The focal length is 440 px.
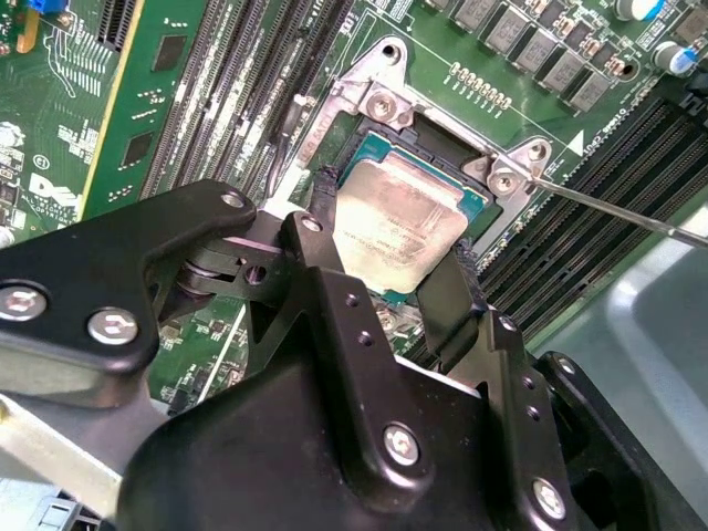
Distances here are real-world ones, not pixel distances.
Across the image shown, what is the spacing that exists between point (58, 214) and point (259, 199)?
75 mm

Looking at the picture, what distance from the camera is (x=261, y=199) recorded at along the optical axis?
15.0 centimetres

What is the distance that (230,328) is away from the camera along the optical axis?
7.35 inches

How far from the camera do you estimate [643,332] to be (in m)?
0.153

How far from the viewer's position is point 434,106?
0.132 meters

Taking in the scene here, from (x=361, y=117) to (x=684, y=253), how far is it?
123 millimetres

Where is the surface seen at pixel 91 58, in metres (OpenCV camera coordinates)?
(-0.076, -0.060, 0.127)

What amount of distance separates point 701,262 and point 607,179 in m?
0.043

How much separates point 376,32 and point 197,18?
0.048 m

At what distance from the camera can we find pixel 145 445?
5.6 cm

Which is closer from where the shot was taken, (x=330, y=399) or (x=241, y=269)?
(x=330, y=399)

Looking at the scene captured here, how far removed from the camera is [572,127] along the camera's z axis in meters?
0.135

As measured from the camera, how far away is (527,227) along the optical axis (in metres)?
0.154

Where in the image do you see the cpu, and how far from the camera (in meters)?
[405, 217], 0.142 meters

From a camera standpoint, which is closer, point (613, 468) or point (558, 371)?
point (613, 468)

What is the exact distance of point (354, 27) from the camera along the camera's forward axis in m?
0.120

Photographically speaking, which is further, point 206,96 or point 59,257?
point 206,96

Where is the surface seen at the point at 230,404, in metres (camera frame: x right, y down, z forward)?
(-0.017, 0.020, 0.062)
